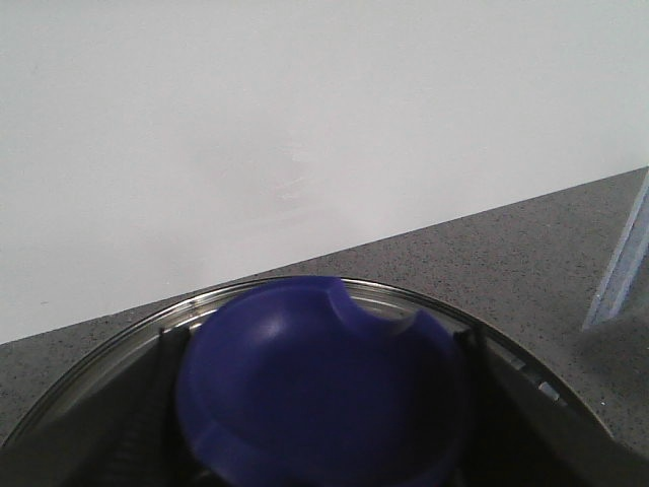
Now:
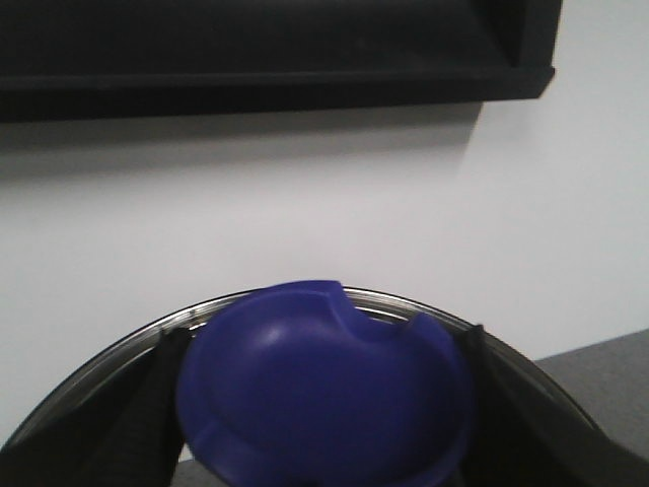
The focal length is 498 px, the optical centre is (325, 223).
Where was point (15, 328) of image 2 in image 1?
out of view
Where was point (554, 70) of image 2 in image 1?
out of view
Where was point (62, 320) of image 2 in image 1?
out of view
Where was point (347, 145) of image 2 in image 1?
out of view
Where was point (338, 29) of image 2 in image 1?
out of view
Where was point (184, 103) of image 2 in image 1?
out of view
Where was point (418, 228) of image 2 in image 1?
[352, 49]
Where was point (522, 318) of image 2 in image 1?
[470, 167]
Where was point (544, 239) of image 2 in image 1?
[501, 73]
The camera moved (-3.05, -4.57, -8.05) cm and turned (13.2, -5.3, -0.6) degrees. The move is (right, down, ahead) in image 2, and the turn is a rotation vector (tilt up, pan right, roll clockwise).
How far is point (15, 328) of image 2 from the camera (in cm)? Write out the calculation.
In image 1: out of view, so can't triangulate
Depth by eye ≈ 35.7 cm
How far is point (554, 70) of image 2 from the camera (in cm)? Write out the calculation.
In image 1: out of view, so can't triangulate
Depth by eye ≈ 38.6 cm
